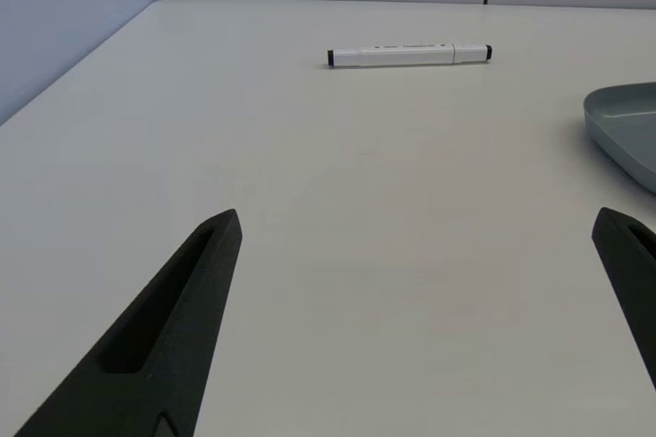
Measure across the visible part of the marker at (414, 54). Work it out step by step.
True size: about 15.1 cm
Endpoints: (327, 57), (491, 52)
Size in the image = sqrt((491 - 327)^2 + (57 - 52)^2) = 164 px
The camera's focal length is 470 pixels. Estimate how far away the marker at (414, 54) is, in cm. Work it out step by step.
Depth = focal length * true size / size in the image = 470 * 15.1 / 164 = 43.3 cm
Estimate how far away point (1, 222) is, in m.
0.27
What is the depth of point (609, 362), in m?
0.20
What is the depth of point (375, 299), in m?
0.23
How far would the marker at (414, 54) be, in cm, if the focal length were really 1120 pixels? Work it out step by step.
Depth = focal length * true size / size in the image = 1120 * 15.1 / 164 = 103.1 cm
